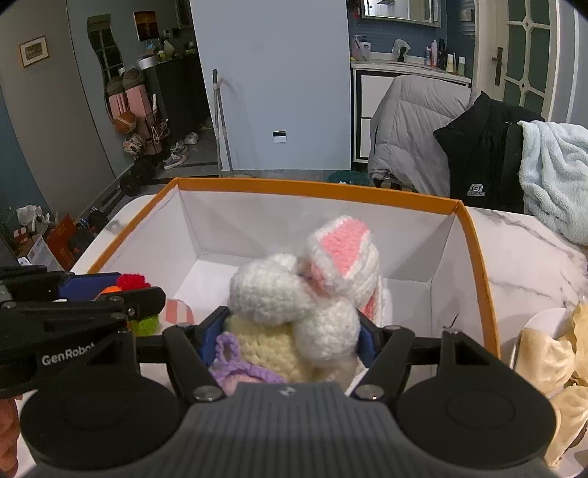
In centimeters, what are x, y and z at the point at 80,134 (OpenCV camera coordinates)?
(-177.1, -89.3, 165.3)

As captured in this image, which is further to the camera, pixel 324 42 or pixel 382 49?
pixel 382 49

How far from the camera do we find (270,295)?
0.335ft

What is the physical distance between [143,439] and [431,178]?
79.7 centimetres

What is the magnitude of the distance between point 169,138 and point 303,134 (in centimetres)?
157.2

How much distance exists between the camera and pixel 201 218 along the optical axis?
0.306 meters

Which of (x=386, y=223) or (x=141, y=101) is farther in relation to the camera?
(x=141, y=101)

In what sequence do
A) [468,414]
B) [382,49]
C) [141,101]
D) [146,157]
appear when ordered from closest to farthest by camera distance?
[468,414] → [382,49] → [141,101] → [146,157]

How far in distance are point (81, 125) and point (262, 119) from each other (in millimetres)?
1584

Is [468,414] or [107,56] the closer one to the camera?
[468,414]

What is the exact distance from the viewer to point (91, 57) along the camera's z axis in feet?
4.977

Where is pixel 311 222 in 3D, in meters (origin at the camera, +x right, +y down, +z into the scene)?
(0.017, -0.016, 0.271)

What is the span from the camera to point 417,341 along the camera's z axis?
87 mm

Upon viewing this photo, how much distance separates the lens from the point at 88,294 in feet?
0.490

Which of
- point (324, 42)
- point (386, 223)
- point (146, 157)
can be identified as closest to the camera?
point (386, 223)

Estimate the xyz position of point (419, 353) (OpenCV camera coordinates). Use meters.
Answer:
(0.043, 0.039, 0.082)

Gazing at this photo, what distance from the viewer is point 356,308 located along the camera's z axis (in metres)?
0.111

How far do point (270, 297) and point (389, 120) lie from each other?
2.476 ft

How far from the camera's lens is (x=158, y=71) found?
2092 mm

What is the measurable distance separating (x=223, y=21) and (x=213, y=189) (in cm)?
158.9

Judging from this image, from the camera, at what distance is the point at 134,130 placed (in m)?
2.163

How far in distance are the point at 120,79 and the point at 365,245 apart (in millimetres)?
2973

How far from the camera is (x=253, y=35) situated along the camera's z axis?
1269 mm
